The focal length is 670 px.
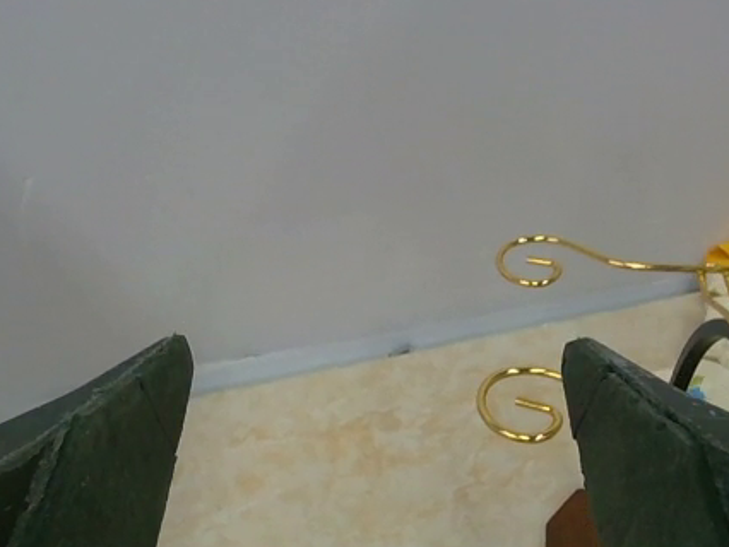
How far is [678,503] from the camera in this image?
0.092m

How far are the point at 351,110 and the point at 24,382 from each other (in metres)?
0.436

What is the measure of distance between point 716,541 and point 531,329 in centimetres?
65.0

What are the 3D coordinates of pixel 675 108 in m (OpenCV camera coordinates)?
(0.292, -0.155, 0.620)

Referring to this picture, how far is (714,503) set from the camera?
0.082 metres

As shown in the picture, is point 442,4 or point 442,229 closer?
point 442,4

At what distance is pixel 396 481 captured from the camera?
0.591 meters

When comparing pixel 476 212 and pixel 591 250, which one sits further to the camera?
pixel 591 250

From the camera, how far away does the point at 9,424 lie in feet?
0.320

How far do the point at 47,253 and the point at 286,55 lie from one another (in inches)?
11.09

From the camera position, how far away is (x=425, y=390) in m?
0.666

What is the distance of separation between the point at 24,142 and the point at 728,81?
62.0 cm

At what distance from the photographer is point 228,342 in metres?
0.701

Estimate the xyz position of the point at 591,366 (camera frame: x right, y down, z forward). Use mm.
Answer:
(44, 18, 130)

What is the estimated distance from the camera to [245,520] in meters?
0.576

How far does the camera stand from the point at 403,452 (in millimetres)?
614

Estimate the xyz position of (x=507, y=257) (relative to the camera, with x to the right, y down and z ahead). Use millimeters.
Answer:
(149, -17, 695)

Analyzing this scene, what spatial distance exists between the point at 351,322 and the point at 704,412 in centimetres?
62.0

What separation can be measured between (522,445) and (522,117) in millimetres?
297

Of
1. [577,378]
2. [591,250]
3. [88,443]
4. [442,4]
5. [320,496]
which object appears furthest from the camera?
[591,250]

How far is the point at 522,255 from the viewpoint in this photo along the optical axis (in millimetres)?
699

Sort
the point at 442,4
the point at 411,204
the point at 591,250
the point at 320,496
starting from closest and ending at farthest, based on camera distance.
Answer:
the point at 442,4, the point at 320,496, the point at 411,204, the point at 591,250

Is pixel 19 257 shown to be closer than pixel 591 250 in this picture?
Yes
